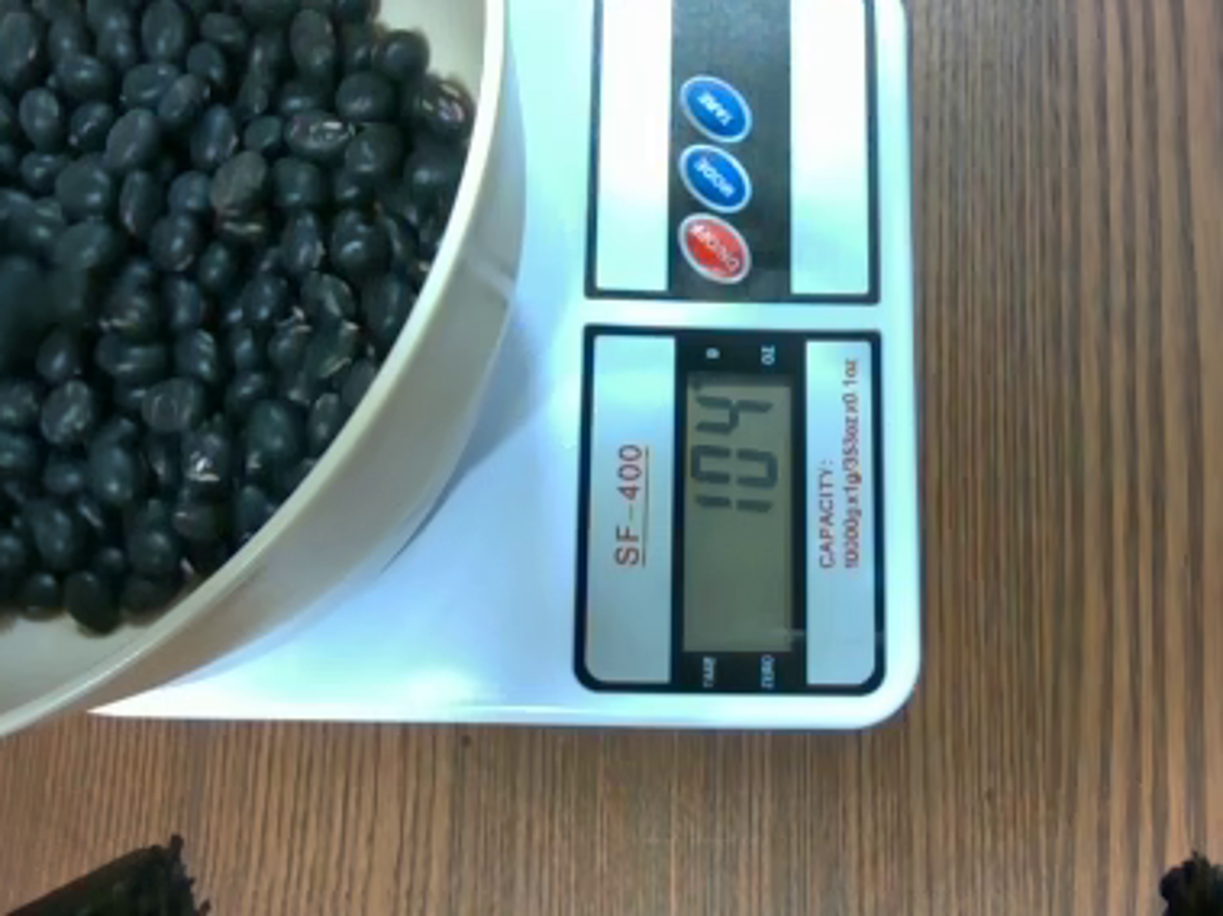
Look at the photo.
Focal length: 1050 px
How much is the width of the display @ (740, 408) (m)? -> 0.020
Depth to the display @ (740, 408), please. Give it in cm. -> 19.6
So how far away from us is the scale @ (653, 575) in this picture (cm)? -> 19.1
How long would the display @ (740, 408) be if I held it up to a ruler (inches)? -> 2.0
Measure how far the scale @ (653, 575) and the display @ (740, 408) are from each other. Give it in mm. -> 35
